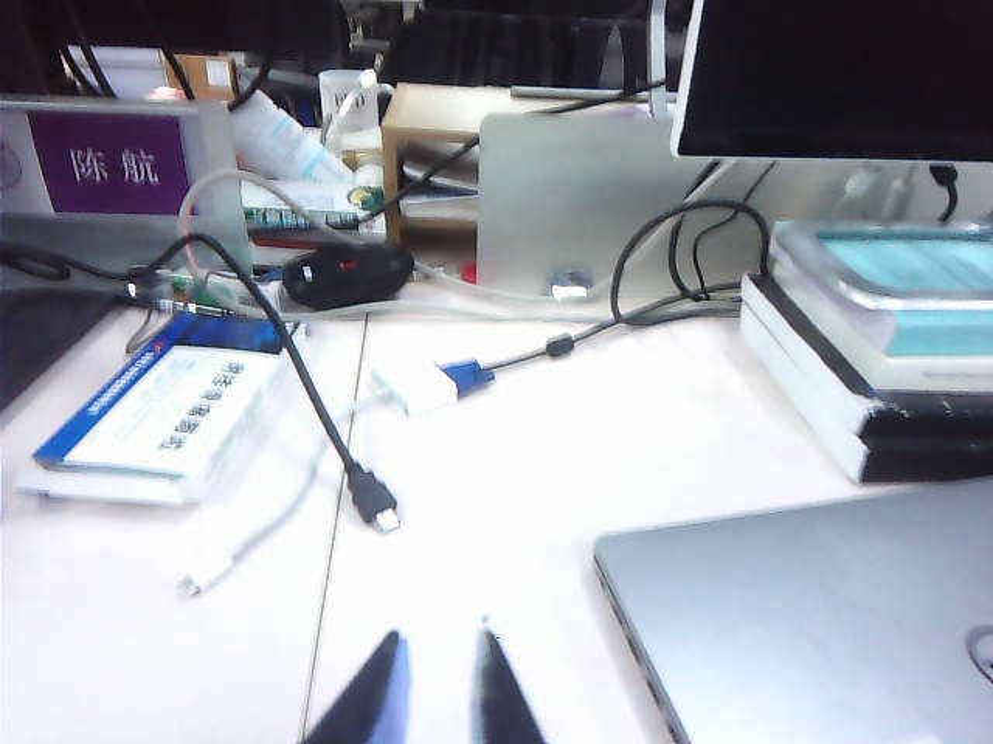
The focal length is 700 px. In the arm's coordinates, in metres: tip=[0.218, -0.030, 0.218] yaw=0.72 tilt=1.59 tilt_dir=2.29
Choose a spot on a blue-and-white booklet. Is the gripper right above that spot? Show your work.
Blue-and-white booklet: at (155, 409)
Where the gripper would land: below the image
Offset right in the image ≈ -0.202 m
Offset up in the image ≈ 0.293 m
Image right, in the arm's axes = (cos(yaw), sin(yaw)) = (cos(0.72), sin(0.72)) = (0.752, 0.659)
Image up, in the arm's axes = (-sin(yaw), cos(yaw)) = (-0.659, 0.752)
Move = offset right * image right + offset up * image up = -0.202 * (0.752, 0.659) + 0.293 * (-0.659, 0.752) = (-0.345, 0.087) m
New position = tip + move = (0.218, -0.030) + (-0.345, 0.087) = (-0.127, 0.057) m
Length of the move = sqrt((-0.345)^2 + 0.087^2) = 0.356 m
Lined up (within 0.02 m)? 0.356 >= 0.02, so no
